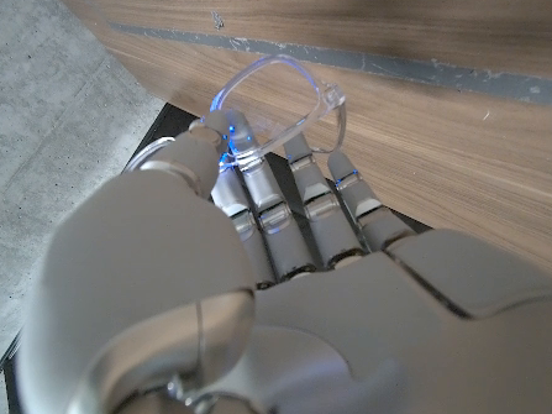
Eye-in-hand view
1. What distance separates point (450, 8) from the camera? Answer in a sentence.
Point (450, 8) sits about 16.9cm away.
2. What's the straight distance from point (54, 79) over to point (450, 8)? Tell me briefly.
Close to 88.6cm.
3. Tell me how far into the scene point (11, 258) sits, measured from the camera. Tell me briefly.
Estimated at 76.6cm.
4. I need to know: is point (52, 50) nearer the camera than point (204, 27) is? (yes/no)
no
